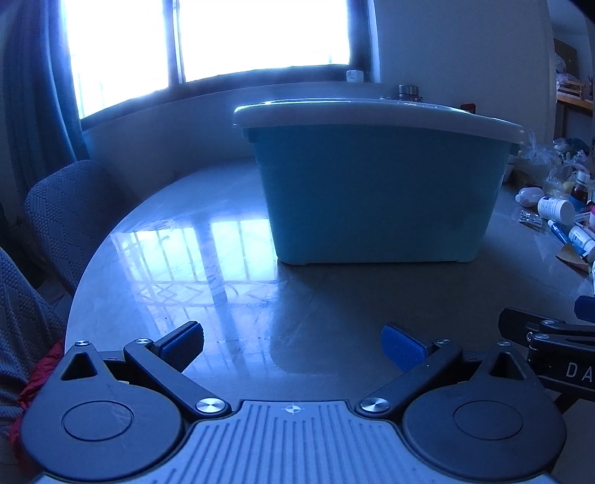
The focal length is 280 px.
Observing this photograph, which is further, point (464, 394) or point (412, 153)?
point (412, 153)

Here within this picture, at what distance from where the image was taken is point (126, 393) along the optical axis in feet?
0.199

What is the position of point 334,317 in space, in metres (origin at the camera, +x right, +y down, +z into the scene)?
(0.039, 0.057, 0.262)

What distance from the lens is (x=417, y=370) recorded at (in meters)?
0.078

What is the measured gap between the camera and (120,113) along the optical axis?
90.8cm

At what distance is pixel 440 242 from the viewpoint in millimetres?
297

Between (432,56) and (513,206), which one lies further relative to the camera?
(432,56)

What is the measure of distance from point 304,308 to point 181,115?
888mm

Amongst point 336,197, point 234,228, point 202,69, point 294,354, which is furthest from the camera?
point 202,69

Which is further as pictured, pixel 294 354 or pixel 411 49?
pixel 411 49

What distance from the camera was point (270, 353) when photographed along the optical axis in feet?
0.760

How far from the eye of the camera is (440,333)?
23.0 centimetres

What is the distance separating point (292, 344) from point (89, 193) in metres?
0.915

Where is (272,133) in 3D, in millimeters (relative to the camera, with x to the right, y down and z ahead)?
(-20, -114, 238)

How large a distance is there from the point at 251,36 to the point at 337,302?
1.072 meters

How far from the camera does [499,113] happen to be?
0.727m

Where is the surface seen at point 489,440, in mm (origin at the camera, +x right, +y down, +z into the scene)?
(45, 42, 42)

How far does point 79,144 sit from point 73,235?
1.447 ft

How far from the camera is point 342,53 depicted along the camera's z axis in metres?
0.856

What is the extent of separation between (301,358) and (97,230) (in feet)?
2.844

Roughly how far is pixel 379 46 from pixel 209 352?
3.137 feet

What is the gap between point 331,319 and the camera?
260mm

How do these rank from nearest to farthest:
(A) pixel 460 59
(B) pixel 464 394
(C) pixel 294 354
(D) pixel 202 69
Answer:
(B) pixel 464 394 < (C) pixel 294 354 < (A) pixel 460 59 < (D) pixel 202 69
